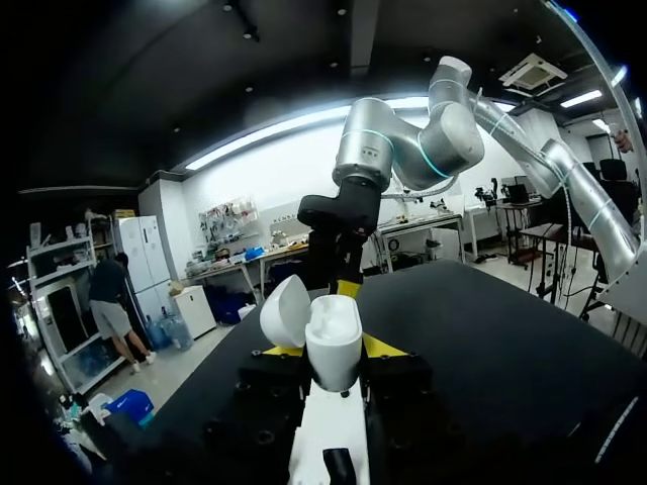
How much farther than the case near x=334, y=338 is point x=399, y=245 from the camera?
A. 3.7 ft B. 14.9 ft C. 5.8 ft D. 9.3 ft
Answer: D
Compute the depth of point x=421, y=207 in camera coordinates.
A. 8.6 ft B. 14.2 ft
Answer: A
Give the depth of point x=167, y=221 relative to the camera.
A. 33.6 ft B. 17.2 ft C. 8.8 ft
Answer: C
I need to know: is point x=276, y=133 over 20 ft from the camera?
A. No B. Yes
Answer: A
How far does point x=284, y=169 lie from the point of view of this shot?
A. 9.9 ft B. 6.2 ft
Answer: A
